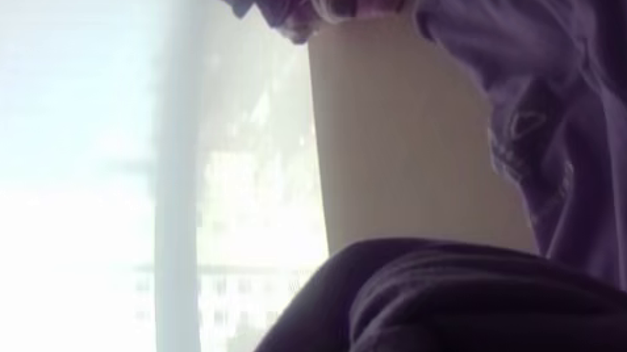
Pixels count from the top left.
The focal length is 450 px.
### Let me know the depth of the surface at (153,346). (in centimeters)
55.0

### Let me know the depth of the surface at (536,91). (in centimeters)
22.4

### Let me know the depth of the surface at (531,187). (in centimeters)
22.0

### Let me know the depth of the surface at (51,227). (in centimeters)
56.2

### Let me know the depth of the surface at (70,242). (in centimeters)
56.4

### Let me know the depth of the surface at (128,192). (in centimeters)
62.4

